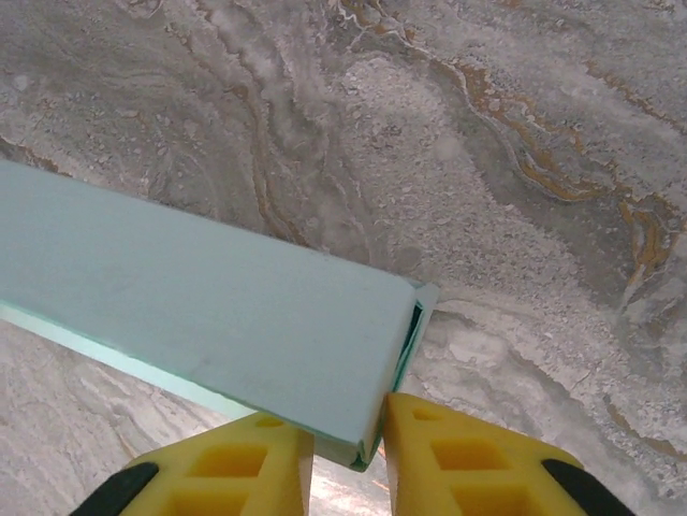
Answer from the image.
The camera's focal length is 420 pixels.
Can you see if the box seen at (x=194, y=301) is left of the fingertips?

Yes

What vertical correction in the tool frame aligns the tool tip with the box seen at (x=194, y=301)? I need it in millimeters.

23 millimeters up

How far ahead, along the approach direction, is the box seen at (x=194, y=301) from the gripper fingers? I need it in millimeters.

12 millimeters

